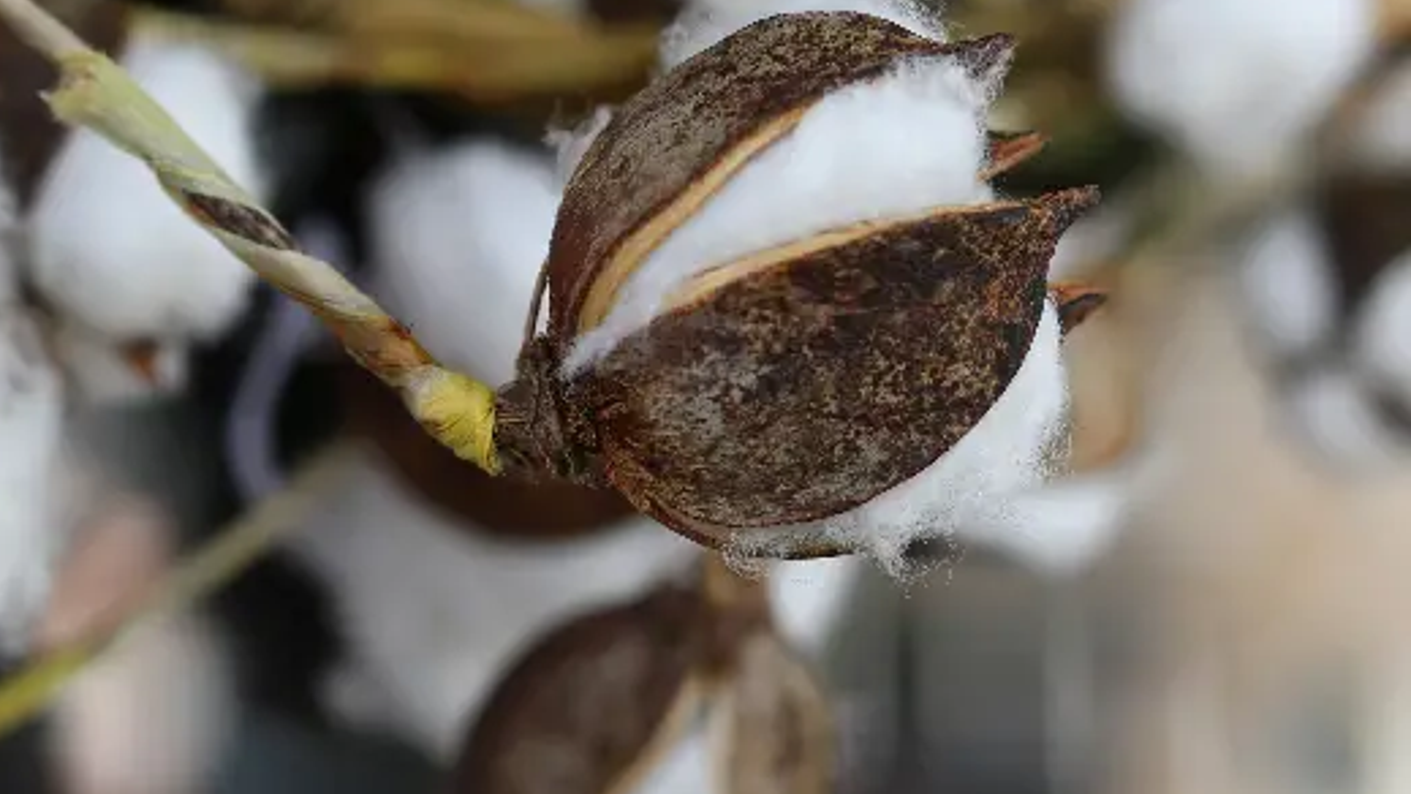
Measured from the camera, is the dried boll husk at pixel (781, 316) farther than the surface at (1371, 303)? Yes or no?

no

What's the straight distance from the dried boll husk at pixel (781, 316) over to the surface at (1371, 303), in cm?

19.1 cm

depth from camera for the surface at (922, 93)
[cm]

24.1 cm

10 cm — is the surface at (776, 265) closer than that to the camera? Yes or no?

no

